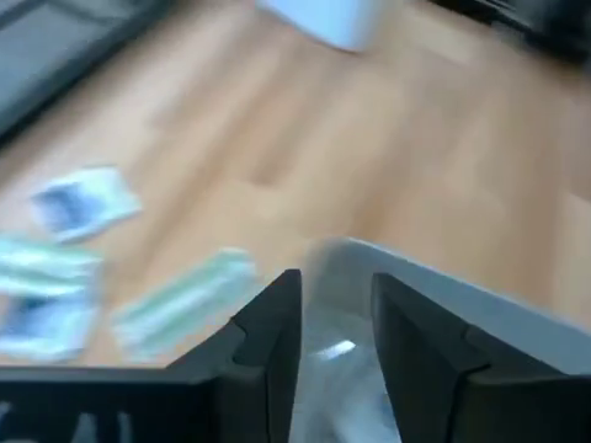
the surface at (435, 86) or the surface at (341, 158) nearer camera - the surface at (341, 158)
the surface at (482, 17) ↔ the surface at (15, 259) distance - 52 centimetres
the surface at (15, 259) observed depth - 26 centimetres
nearer of the surface at (463, 305) and the surface at (134, 76) - the surface at (463, 305)
depth at the surface at (479, 366) - 6 centimetres
measured depth of the surface at (482, 17) - 46 centimetres
distance between the surface at (134, 76) and the surface at (341, 158) - 19 centimetres
